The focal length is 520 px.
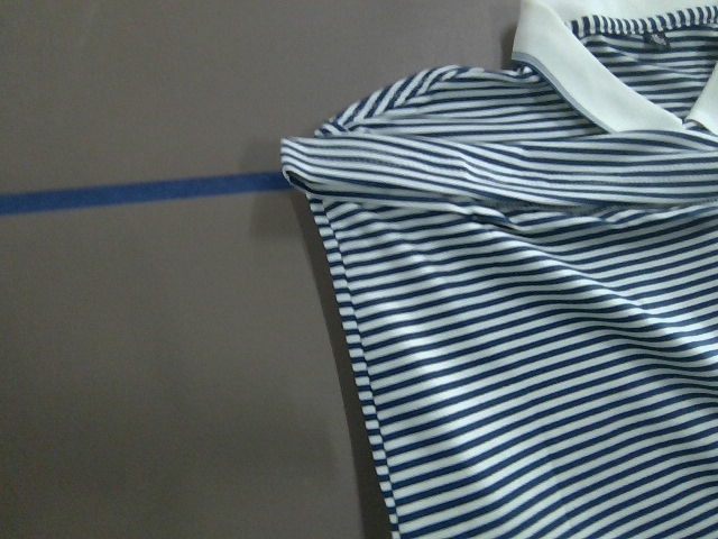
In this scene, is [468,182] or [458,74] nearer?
[468,182]

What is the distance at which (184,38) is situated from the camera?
0.25 m

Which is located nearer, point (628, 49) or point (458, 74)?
point (458, 74)

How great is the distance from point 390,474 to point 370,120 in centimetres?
16.3

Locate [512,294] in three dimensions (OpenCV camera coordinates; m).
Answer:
(0.074, 0.011, 0.254)

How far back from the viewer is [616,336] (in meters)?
0.26

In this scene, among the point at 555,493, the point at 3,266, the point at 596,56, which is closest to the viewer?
the point at 3,266

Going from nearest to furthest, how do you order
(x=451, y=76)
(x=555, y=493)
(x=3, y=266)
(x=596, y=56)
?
(x=3, y=266)
(x=555, y=493)
(x=451, y=76)
(x=596, y=56)

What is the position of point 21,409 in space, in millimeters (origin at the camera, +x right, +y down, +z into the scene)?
(-131, 53, 201)

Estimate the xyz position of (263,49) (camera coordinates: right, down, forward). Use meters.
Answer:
(-0.047, -0.108, 0.254)

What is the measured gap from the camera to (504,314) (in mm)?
252

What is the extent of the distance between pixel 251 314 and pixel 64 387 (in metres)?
0.08

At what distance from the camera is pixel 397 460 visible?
0.22m

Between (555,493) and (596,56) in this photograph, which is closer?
(555,493)

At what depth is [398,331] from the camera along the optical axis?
236mm

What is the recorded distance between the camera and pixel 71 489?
0.20 meters

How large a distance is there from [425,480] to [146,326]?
0.441ft

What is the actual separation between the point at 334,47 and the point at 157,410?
0.19 meters

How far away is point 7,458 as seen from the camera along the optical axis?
19.7 cm

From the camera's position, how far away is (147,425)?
20.7cm

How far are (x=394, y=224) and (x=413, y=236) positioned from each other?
11mm

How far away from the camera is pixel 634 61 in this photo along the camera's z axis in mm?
300

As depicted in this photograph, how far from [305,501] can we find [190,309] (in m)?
0.09
